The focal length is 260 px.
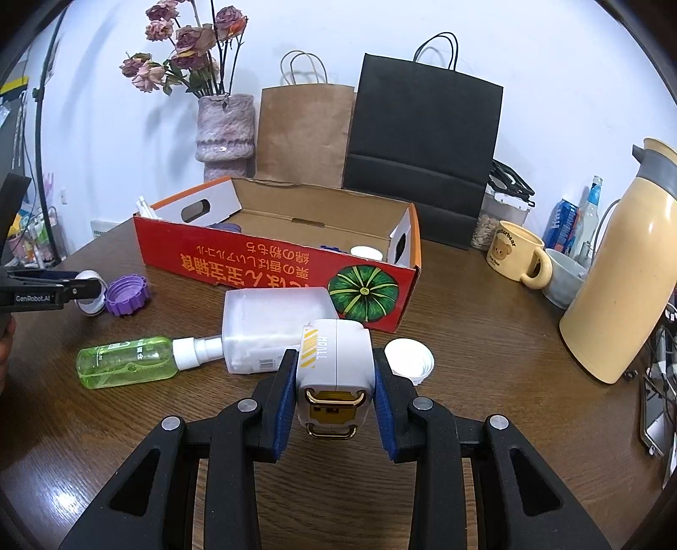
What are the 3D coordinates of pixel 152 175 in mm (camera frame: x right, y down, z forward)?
(-572, -350, 614)

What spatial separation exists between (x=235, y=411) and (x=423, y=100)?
1.531 ft

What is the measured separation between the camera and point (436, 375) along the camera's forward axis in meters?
0.195

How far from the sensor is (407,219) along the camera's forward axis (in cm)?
33.7

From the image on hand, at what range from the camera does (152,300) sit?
225 millimetres

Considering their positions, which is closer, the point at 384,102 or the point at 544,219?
the point at 384,102

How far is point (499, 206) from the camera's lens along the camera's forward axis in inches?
15.32

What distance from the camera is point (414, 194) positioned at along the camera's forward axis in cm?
41.4

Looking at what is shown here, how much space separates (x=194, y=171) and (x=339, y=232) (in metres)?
0.484

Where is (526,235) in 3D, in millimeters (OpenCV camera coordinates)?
(355, -96, 379)

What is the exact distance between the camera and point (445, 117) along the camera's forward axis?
333 millimetres

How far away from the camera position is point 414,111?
343 mm

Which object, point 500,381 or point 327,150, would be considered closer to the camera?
point 500,381

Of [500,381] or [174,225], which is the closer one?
[500,381]

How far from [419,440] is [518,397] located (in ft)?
0.610

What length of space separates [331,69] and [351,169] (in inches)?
9.96

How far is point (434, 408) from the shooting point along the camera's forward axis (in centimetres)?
7.2

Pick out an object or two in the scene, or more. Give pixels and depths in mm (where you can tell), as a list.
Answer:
- mug (514, 254): 345 mm
- black bag (419, 144): 370 mm
- green spray bottle (127, 366): 129 mm
- cream thermos (622, 288)
- red cardboard box (271, 267): 222 mm
- translucent container (275, 328): 169 mm
